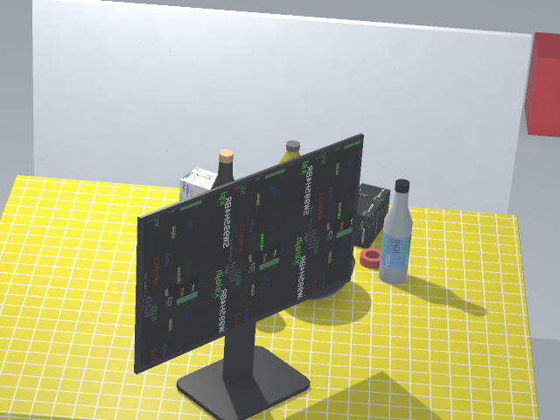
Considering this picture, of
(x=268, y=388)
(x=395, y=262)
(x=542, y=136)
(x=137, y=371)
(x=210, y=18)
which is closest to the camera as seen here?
(x=137, y=371)

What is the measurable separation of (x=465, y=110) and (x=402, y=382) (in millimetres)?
984

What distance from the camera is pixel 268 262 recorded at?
11.131 ft

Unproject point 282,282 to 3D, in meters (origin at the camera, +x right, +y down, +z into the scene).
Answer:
(0.004, 0.136, 3.446)

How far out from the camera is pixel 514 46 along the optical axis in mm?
4234

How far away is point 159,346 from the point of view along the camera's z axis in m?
3.287

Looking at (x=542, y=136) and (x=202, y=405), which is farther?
(x=542, y=136)

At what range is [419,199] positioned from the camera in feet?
14.612

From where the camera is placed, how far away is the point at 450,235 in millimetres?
4040

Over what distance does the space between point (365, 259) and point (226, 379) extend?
538mm

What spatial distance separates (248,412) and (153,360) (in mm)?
239

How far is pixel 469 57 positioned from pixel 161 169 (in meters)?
0.800

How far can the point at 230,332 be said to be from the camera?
134.11 inches

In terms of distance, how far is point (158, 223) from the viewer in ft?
10.330

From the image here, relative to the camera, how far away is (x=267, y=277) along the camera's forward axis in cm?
341.1

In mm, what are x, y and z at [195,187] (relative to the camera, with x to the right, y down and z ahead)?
(-187, -49, 4031)

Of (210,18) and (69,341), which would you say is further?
(210,18)
